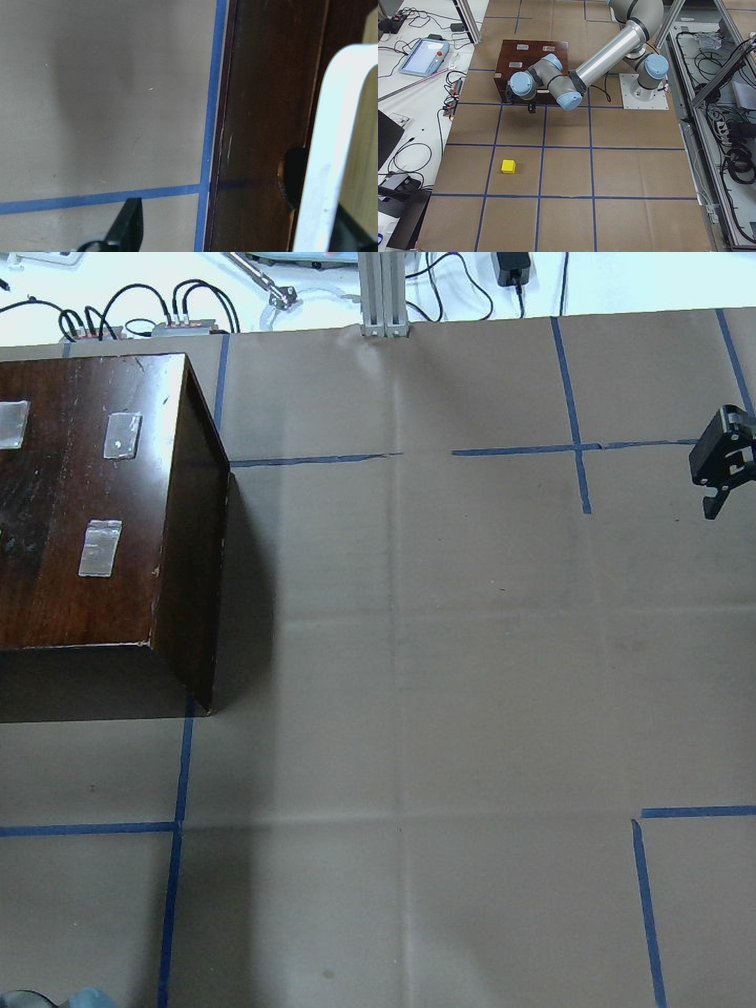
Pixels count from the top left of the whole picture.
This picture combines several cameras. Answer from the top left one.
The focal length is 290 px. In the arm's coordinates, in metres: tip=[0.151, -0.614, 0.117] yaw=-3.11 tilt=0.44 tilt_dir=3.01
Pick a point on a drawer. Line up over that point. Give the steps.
Drawer: at (267, 86)
Going straight down, the gripper lands at: (163, 121)
Gap right in the picture ≈ 0.062 m
Gap up in the picture ≈ 0.037 m
Picture right, in the arm's axes = (cos(yaw), sin(yaw)) = (cos(-3.11), sin(-3.11)) = (-1.000, -0.032)
Picture up, in the arm's axes = (-sin(yaw), cos(yaw)) = (0.032, -1.000)
Move = gap right · picture right + gap up · picture up = 0.062 · (-1.000, -0.032) + 0.037 · (0.032, -1.000) = (-0.061, -0.039) m
New position = tip + move = (0.151, -0.614) + (-0.061, -0.039) = (0.090, -0.653) m
Length of the move = √((-0.061)² + (-0.039)²) = 0.072 m
Already lined up (within 0.02 m)? 0.072 ≥ 0.02, so no
